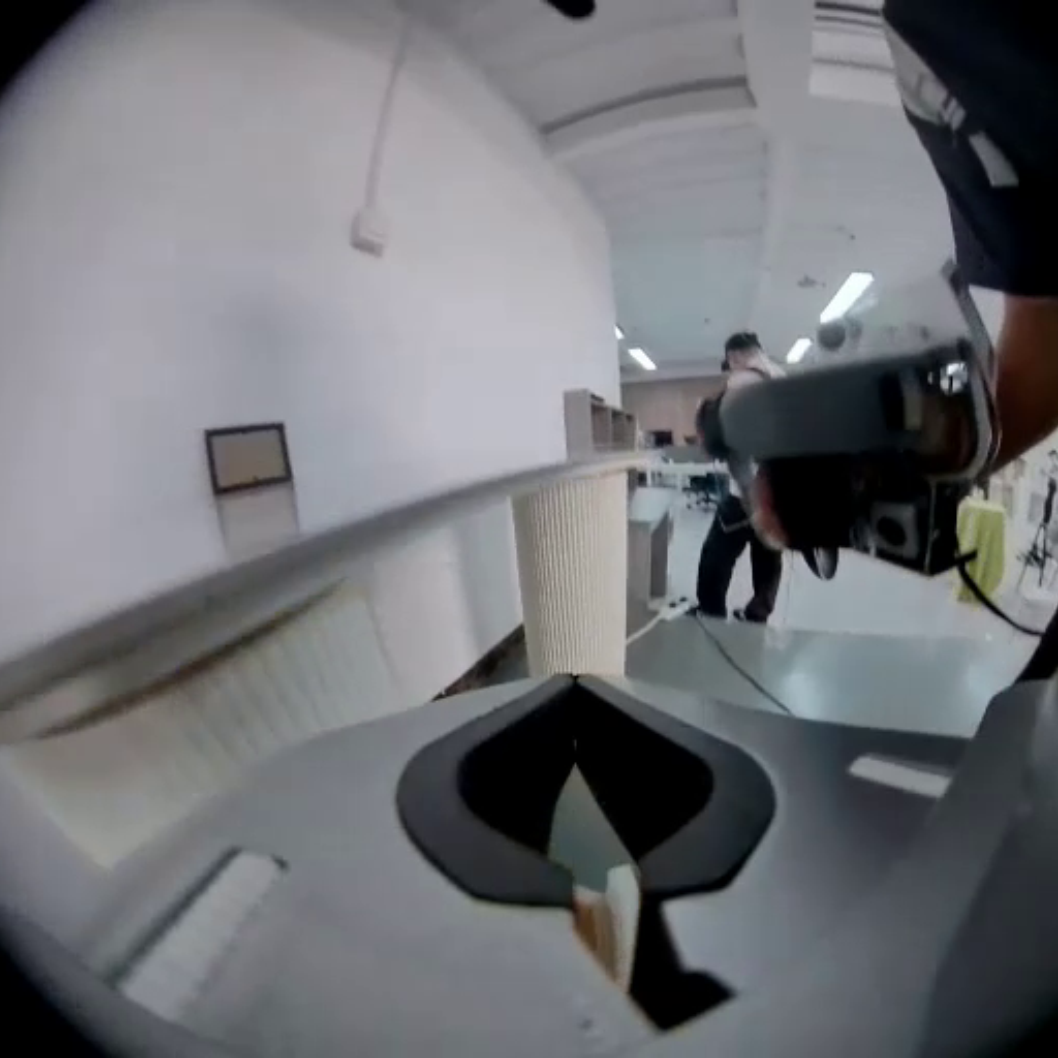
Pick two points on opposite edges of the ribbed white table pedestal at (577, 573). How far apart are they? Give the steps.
Physical size: about 26.7 cm
Edges: (519, 573), (627, 573)
Apparent size = 627 - 519 = 108 px
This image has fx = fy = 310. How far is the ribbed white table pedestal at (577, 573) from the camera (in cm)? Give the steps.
Distance = focal length * physical size / apparent size = 310 * 26.7 / 108 = 76.6 cm
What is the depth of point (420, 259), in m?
0.747
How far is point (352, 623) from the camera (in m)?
0.653
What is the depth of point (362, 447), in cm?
67.3
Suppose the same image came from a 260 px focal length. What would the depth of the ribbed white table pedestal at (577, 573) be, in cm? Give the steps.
Distance = focal length * physical size / apparent size = 260 * 26.7 / 108 = 64.3 cm
